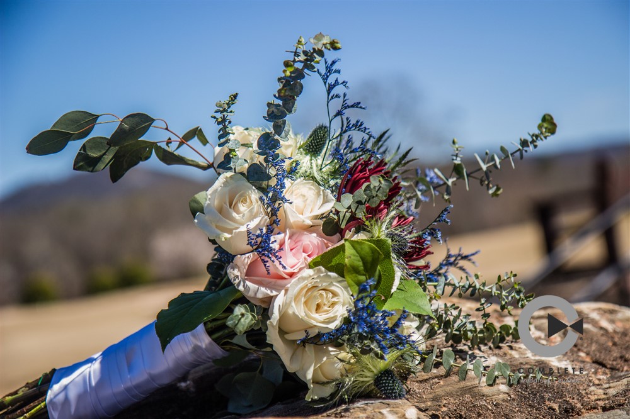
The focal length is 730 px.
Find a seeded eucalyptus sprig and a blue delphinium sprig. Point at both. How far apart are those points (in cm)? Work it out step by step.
Seeded eucalyptus sprig: at (486, 162), depth ≈ 58.1 cm
Blue delphinium sprig: at (272, 206), depth ≈ 51.1 cm
Difference in the image plane ≈ 17.1 cm
Depth difference = 58.1 - 51.1 = 7.0 cm
Distance = √(difference in the image plane² + depth difference²) = √(17.1² + 7.0²) = 18.5 cm
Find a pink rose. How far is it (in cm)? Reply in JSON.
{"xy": [278, 273], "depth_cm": 49.8}
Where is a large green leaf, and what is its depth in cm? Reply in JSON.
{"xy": [361, 264], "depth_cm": 49.2}
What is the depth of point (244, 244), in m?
0.503
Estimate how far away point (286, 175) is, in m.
0.531
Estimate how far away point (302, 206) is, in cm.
51.3
